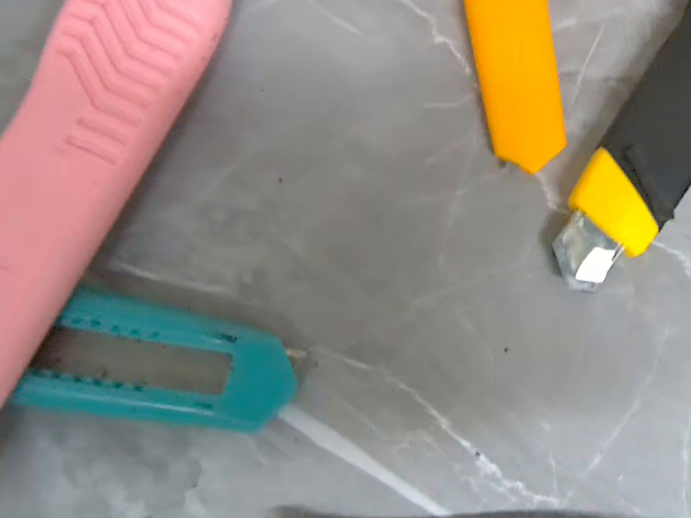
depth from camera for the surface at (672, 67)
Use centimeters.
Around 19.4 centimeters.
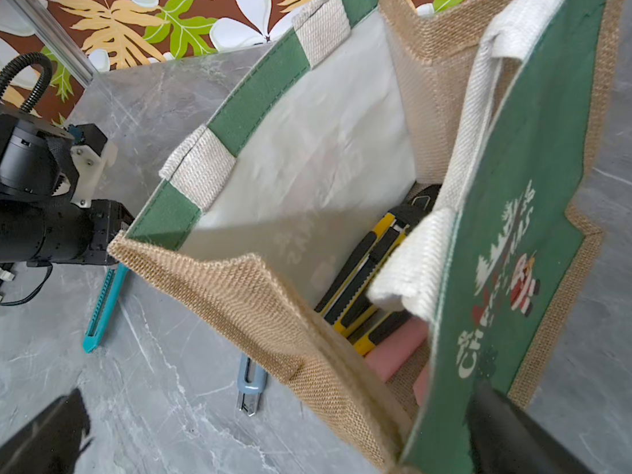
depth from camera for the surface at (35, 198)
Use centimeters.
Around 30.3 centimeters.
